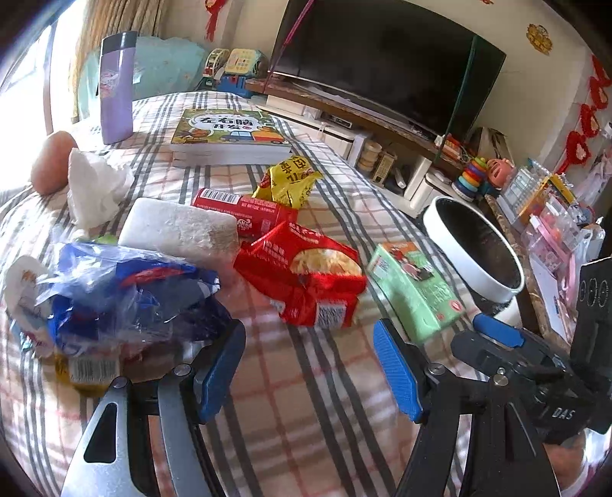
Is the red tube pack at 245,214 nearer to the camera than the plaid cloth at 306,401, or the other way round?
the plaid cloth
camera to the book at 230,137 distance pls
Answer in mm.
approximately 282 millimetres
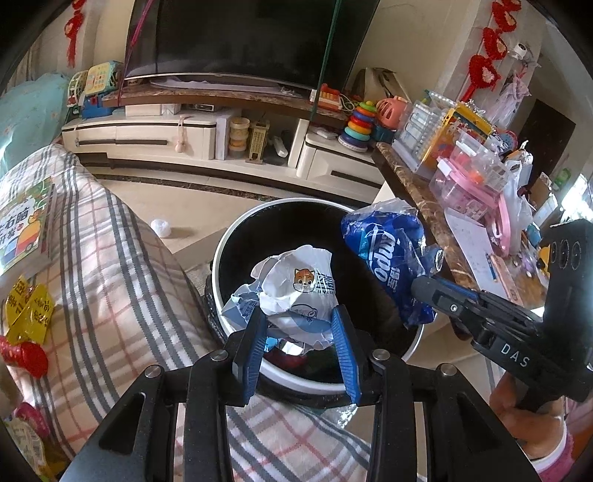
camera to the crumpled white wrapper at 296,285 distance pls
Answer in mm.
approximately 110 millimetres
